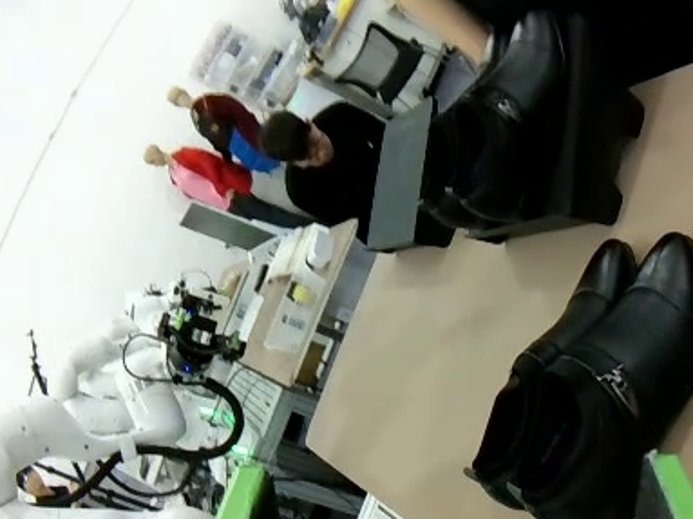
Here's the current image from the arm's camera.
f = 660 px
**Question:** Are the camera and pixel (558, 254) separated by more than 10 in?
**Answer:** yes

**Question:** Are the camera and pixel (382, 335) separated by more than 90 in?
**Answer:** no

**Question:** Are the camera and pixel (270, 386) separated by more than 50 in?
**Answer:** yes

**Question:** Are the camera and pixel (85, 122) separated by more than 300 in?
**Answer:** no

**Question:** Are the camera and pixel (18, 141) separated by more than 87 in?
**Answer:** yes

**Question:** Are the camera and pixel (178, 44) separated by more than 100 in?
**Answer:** yes

